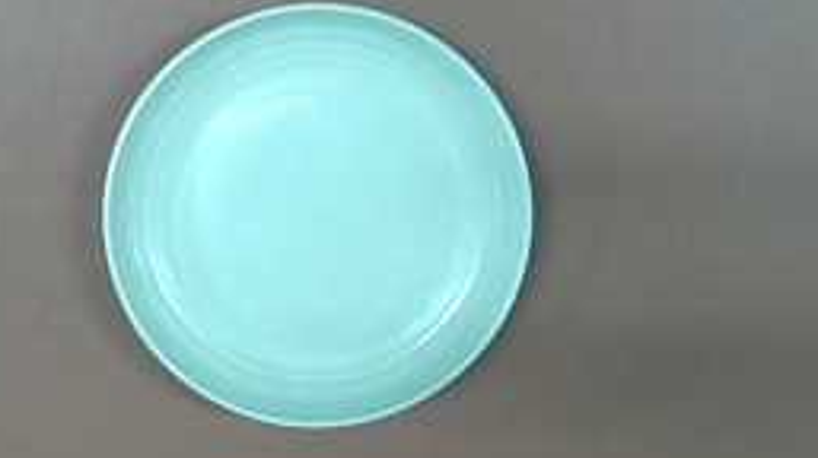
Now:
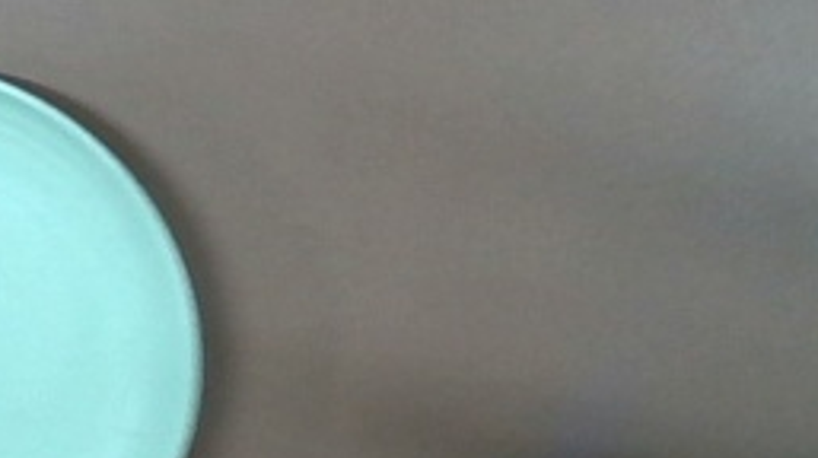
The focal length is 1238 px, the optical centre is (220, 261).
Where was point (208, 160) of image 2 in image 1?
[495, 39]
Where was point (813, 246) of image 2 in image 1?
out of view
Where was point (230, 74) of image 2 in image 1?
out of view
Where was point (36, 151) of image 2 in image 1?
[374, 58]
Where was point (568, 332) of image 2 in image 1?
[780, 105]
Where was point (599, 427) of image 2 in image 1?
out of view
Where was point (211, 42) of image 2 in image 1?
out of view
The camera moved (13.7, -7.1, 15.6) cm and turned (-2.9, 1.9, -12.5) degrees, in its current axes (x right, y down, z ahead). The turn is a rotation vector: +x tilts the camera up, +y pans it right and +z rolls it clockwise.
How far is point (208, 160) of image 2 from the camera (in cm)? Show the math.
In image 1: (495, 39)
Lens distortion: small
With the camera's turn undone = (495, 39) rotated by (2.9, -1.9, 12.5) degrees = (503, 37)
Shift in x = 503 − 208 = 295 px
Pixels from centre = 503 − 220 = 283 px
Depth = (focal length × move right − pixels from centre × move ahead) / shift = (1238 × 13.7 − 283 × 15.6) / 295 = (16960.6 − 4414.8) / 295 = 12545.8 / 295 = 42.5 cm
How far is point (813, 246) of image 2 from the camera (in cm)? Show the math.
In image 1: out of view, so can't triangulate
Estimated depth ≈ 41.7 cm
